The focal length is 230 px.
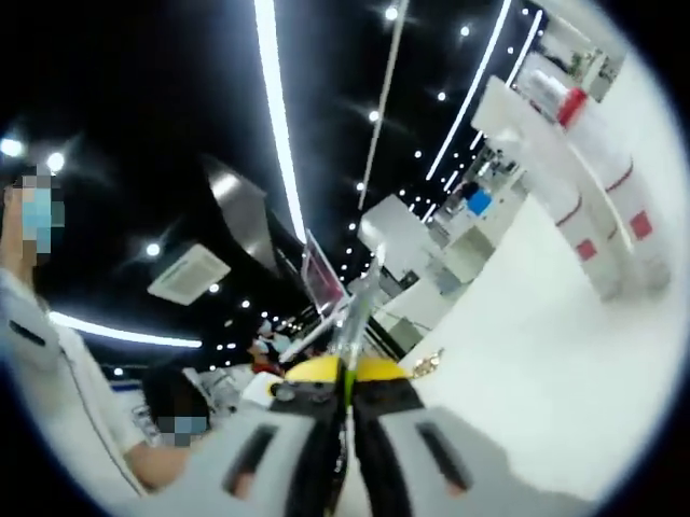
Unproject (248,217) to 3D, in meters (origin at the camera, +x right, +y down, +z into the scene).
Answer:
(-0.346, -0.142, 0.738)

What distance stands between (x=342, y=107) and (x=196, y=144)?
5.713 ft

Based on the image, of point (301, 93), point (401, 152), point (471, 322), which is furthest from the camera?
point (401, 152)

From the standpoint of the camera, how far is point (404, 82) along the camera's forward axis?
249.1 centimetres

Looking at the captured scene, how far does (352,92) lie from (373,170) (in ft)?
6.124

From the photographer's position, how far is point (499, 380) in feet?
0.495

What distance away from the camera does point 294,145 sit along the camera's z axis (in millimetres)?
2423

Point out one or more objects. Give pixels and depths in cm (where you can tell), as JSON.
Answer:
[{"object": "gold packet", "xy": [427, 363], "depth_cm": 32.6}, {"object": "person", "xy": [43, 355]}]

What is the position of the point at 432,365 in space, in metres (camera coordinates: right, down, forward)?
(0.135, 0.170, 0.306)

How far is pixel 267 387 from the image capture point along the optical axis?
21.9 centimetres

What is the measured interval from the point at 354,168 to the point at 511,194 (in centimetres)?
248.0

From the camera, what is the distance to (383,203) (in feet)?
16.445

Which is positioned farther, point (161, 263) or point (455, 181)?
point (455, 181)

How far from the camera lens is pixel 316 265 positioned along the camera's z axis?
0.710 meters

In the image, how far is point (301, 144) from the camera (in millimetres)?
2477

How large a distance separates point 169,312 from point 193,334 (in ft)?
3.200

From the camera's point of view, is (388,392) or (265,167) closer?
(388,392)

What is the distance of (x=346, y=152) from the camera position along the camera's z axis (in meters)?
3.120
